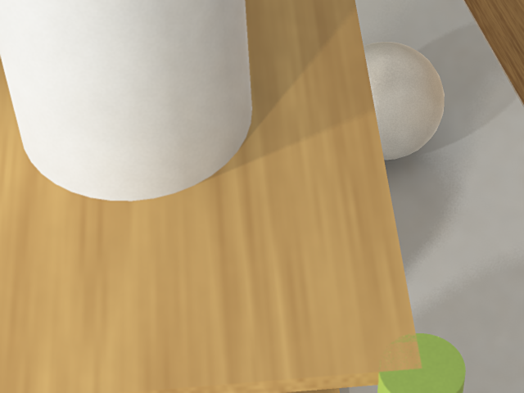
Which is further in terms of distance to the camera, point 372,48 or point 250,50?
point 372,48

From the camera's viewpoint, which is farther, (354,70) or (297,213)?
(354,70)

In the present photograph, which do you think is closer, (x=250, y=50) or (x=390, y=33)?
(x=250, y=50)

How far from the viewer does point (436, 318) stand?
2.219 ft

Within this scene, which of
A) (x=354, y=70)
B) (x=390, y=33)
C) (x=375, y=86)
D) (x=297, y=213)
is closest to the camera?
(x=297, y=213)

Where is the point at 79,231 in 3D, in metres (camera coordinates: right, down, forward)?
(-0.049, 0.009, 0.350)

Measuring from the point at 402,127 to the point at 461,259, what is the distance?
78 mm

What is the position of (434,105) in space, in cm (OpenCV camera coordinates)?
(9.5, -5.0, 71.7)

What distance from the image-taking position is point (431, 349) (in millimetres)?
319

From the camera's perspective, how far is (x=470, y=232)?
0.714 m

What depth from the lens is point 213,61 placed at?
33.5 cm

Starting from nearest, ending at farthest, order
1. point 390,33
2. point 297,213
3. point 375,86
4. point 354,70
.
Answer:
point 297,213, point 354,70, point 375,86, point 390,33

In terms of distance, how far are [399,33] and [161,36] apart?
527 mm

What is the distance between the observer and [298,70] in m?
0.389

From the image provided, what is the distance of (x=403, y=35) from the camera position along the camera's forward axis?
0.826 m

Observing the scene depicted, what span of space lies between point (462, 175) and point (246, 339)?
1.438 ft

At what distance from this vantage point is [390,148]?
2.362 feet

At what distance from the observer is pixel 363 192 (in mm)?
355

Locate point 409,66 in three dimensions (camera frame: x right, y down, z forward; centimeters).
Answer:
(8.1, -7.1, 71.2)

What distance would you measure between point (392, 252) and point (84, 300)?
0.081 meters

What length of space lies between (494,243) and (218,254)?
1.284 feet

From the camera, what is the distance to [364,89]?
0.382 meters

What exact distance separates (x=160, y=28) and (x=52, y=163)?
60mm
